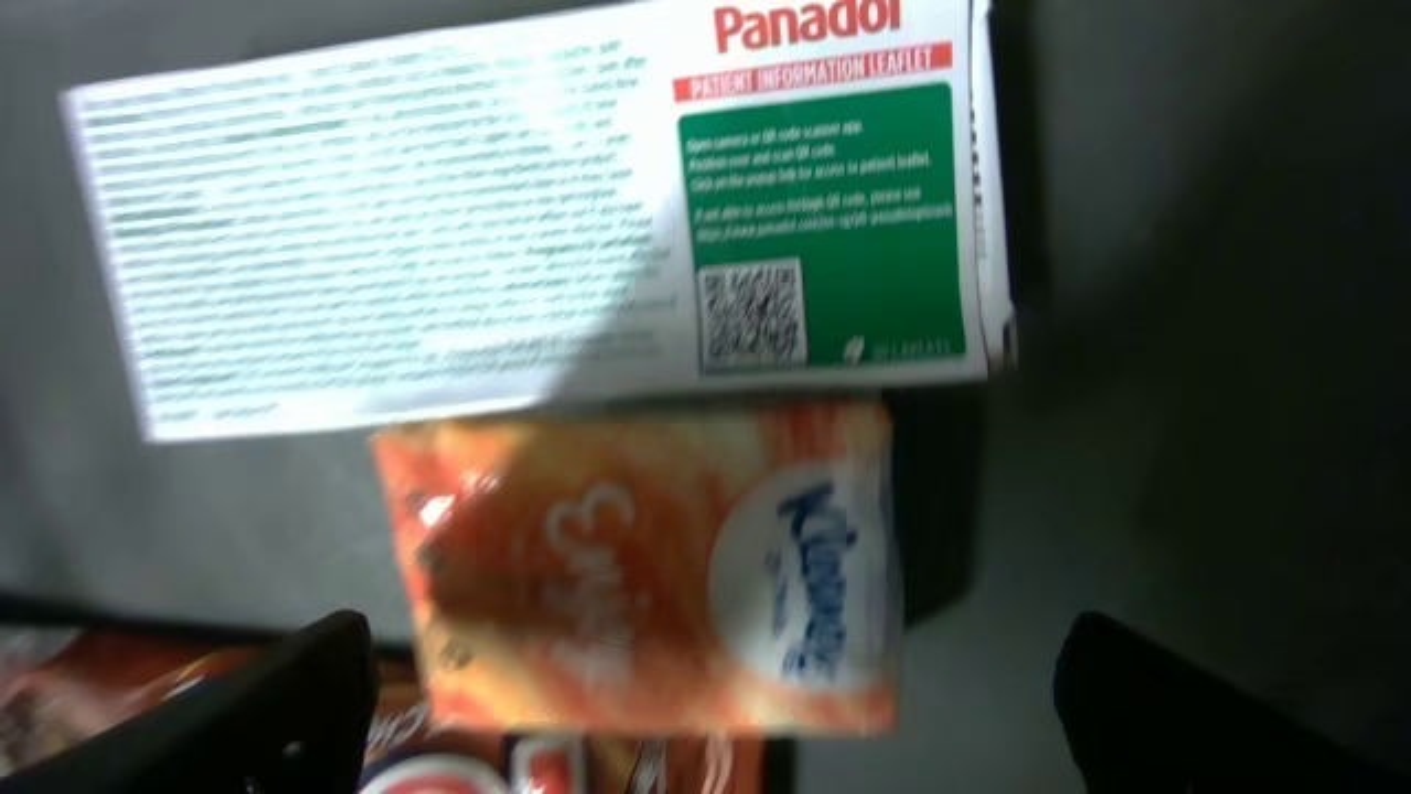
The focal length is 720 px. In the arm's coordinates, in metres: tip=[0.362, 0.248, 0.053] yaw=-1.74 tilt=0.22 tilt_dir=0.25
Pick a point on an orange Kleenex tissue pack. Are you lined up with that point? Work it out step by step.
Orange Kleenex tissue pack: pixel (660, 561)
Spot straight below the gripper: (707, 627)
Error right in the image ~ -0.007 m
Error up in the image ~ 0.010 m
Image right, in the arm's axes = (cos(yaw), sin(yaw)) = (cos(-1.74), sin(-1.74)) = (-0.168, -0.986)
Image up, in the arm's axes = (-sin(yaw), cos(yaw)) = (0.986, -0.168)
Move = error right * image right + error up * image up = -0.007 * (-0.168, -0.986) + 0.010 * (0.986, -0.168) = (0.011, 0.005) m
Goal = tip + move = (0.362, 0.248) + (0.011, 0.005) = (0.373, 0.253) m
Distance to move = sqrt(0.011**2 + 0.005**2) = 0.012 m
Lined up (within 0.02 m)? 0.012 < 0.02, so yes
